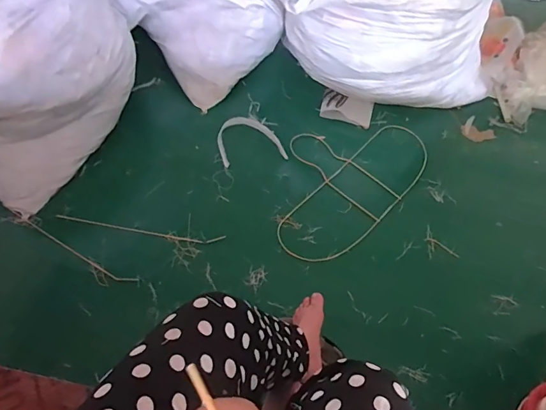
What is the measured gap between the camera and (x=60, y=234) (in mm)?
1528

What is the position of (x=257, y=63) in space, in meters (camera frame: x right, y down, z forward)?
(-0.069, -0.621, 1.841)

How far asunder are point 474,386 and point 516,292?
35.7 centimetres

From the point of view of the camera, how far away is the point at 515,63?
180.0cm

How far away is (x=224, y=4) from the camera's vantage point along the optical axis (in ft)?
5.510

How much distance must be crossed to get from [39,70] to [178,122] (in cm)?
59.5

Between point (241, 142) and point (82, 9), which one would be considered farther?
point (241, 142)

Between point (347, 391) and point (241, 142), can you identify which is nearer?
point (347, 391)

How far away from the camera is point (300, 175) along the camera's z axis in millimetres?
1582

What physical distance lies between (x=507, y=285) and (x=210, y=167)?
3.637ft

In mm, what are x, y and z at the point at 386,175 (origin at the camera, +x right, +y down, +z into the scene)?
(425, -111, 1574)

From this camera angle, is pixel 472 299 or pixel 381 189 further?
pixel 381 189

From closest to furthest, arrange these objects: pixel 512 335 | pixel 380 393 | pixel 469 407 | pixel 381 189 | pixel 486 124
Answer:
pixel 380 393 < pixel 469 407 < pixel 512 335 < pixel 381 189 < pixel 486 124

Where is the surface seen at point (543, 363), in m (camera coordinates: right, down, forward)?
(0.820, 0.479, 1.273)

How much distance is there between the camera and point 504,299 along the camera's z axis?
134.6 centimetres

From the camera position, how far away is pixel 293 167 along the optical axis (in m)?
1.606

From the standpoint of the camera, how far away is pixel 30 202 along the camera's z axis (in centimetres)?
150.1

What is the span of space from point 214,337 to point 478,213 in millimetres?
1317

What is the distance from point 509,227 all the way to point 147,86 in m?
1.538

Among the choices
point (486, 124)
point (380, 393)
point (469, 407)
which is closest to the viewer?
point (380, 393)

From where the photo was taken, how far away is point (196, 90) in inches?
70.06

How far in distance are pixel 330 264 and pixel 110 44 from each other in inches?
41.72

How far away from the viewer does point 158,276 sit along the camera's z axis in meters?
1.367
